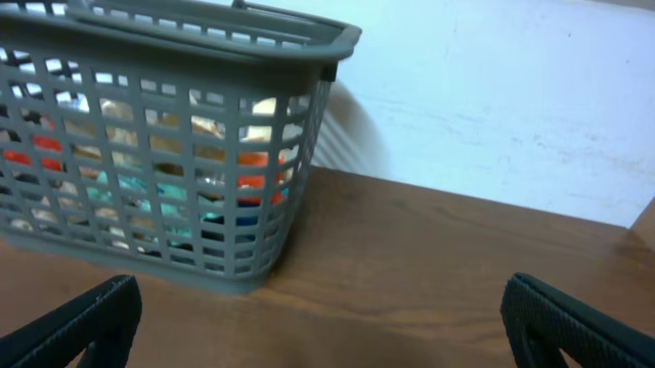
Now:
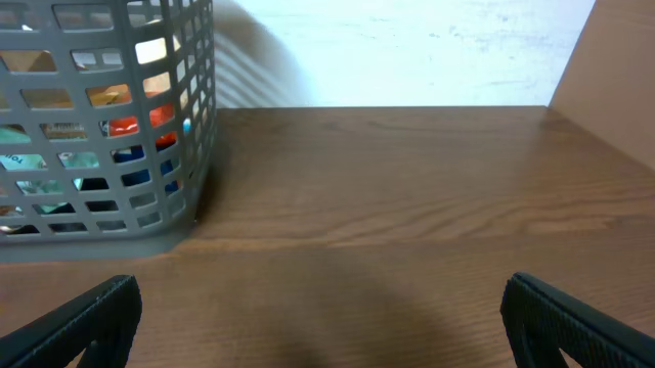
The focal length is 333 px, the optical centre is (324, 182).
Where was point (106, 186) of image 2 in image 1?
[222, 240]
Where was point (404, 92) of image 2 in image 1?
[477, 184]
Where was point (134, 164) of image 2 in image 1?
[248, 229]
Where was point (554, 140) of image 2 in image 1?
[629, 270]
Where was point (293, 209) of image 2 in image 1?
[355, 281]
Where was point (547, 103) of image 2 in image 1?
[628, 226]
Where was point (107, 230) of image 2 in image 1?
[209, 269]
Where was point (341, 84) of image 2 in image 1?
[417, 165]
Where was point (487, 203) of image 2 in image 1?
hidden
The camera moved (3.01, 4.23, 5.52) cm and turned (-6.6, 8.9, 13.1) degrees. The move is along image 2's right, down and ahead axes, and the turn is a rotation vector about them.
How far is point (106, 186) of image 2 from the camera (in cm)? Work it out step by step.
Same point in image 1: (222, 240)
Lens distortion: small
Corrected for the turn = (222, 240) rotated by (6.6, -8.9, -13.1) degrees = (177, 232)
Shift in x = 177 − 106 = 71 px
Pixels from centre = 177 − 324 = -147 px
Depth = (focal length × move right − pixels from centre × move ahead) / shift = (333 × 3.01 − (-147) × 5.52) / 71 = (1002.33 − (-811.44)) / 71 = 1813.77 / 71 = 25.5 cm
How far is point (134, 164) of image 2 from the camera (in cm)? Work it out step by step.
Same point in image 1: (248, 229)
Lens distortion: small
Corrected for the turn = (248, 229) rotated by (6.6, -8.9, -13.1) degrees = (202, 214)
Shift in x = 202 − 134 = 68 px
Pixels from centre = 202 − 324 = -122 px
Depth = (focal length × move right − pixels from centre × move ahead) / shift = (333 × 3.01 − (-122) × 5.52) / 68 = (1002.33 − (-673.44)) / 68 = 1675.77 / 68 = 24.6 cm
